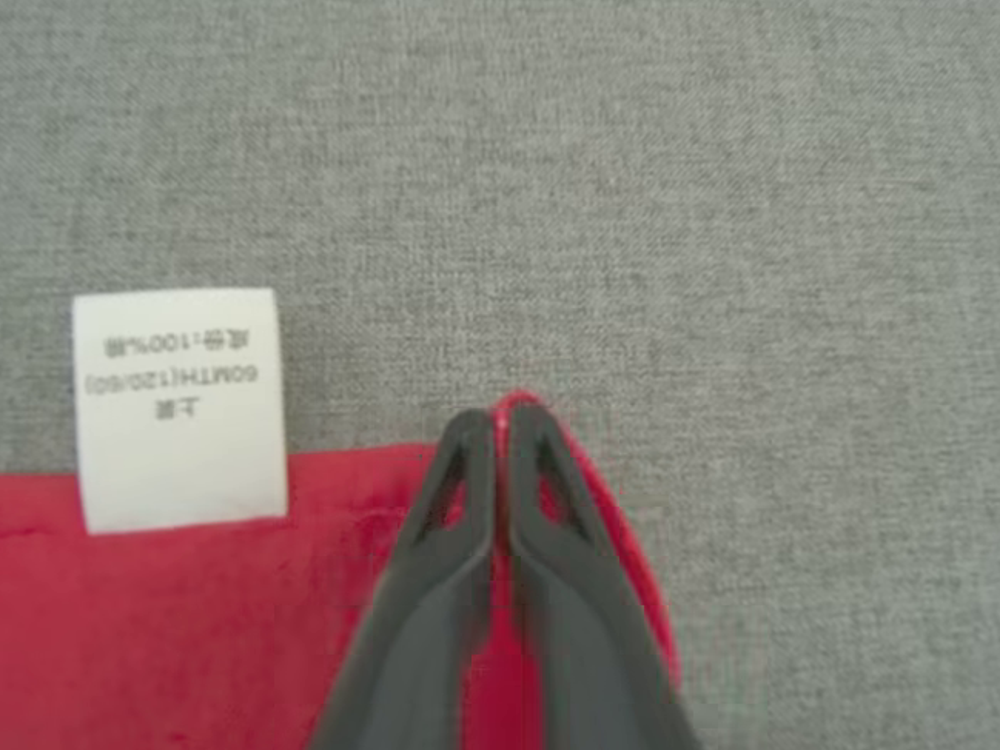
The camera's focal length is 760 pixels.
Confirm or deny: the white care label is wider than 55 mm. no
